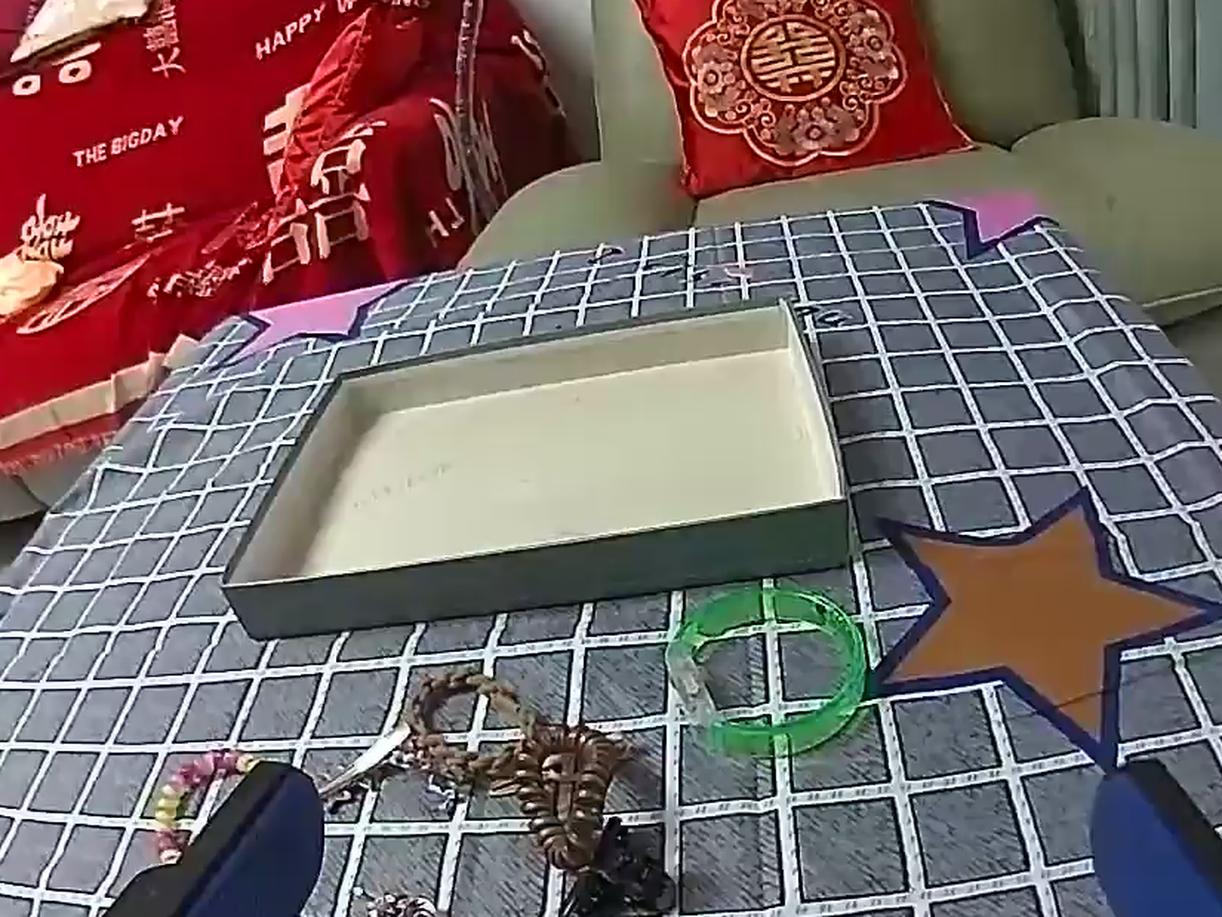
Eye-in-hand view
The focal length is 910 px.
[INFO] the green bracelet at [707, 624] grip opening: 0.078 m
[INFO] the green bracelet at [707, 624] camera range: 0.373 m
